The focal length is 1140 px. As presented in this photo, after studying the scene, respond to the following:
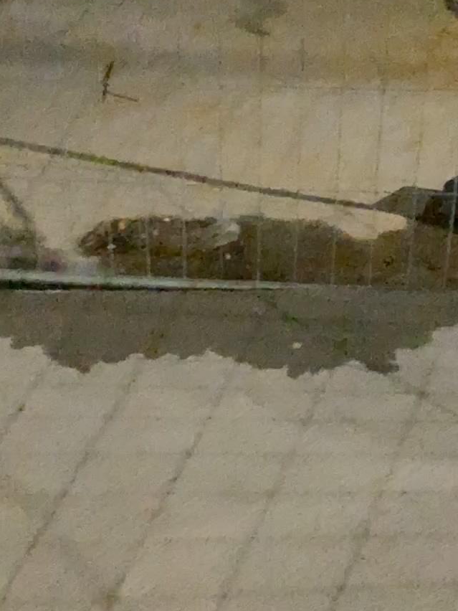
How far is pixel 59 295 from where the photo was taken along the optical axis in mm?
3232

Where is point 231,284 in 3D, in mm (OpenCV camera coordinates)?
(9, -60, 3252)

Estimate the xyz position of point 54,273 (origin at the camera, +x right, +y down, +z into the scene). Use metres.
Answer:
(-0.51, -0.09, 3.34)

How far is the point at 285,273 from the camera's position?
10.9 feet

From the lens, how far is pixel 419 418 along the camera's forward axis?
2576 millimetres

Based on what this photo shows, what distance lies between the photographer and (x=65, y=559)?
219cm

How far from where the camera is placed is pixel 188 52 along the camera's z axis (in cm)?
301

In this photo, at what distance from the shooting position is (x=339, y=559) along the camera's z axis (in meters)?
2.15

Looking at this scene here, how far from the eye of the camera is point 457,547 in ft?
7.08

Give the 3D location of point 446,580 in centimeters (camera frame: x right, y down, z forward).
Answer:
(40, 51, 208)

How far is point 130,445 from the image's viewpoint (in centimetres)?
253

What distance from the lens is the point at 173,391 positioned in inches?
107
